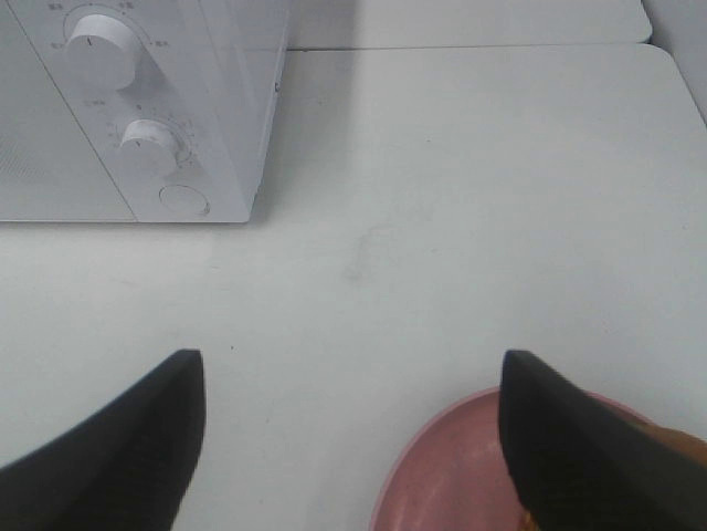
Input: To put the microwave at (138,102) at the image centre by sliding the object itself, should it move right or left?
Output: right
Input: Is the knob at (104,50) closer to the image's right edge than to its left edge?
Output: no
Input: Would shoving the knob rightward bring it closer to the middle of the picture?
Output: yes
